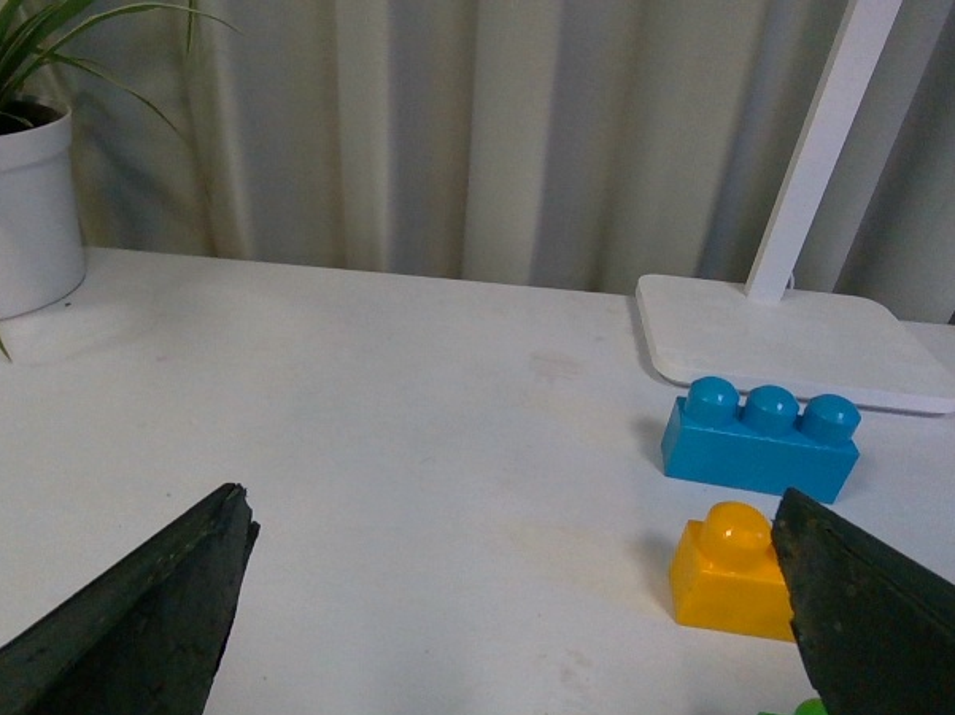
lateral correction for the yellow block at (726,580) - Right
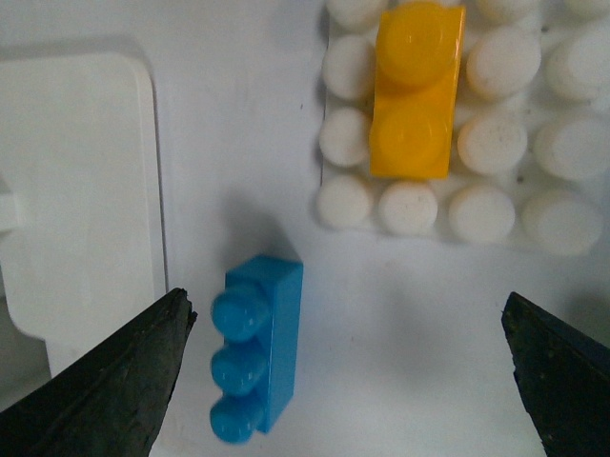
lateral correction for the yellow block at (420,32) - Right
